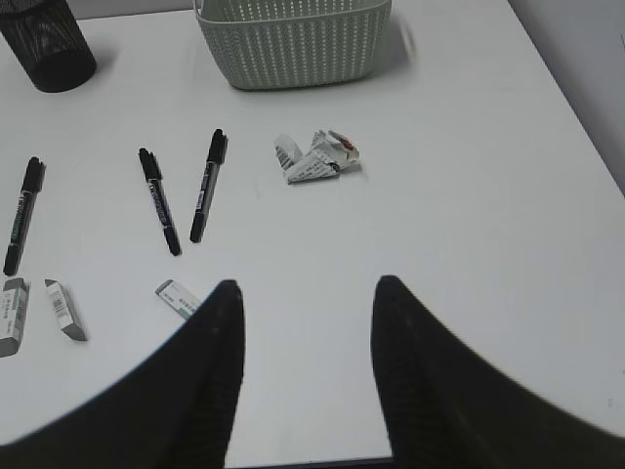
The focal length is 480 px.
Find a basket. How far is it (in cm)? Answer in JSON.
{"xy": [294, 44], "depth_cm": 47.7}
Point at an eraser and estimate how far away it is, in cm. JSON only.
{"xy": [178, 298], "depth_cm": 36.8}
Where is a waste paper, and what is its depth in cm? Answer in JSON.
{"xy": [317, 157], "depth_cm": 44.0}
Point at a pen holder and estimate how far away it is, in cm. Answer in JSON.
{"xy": [49, 44], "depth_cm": 54.0}
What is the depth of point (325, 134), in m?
0.441
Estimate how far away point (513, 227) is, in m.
0.395
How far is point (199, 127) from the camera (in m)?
0.506
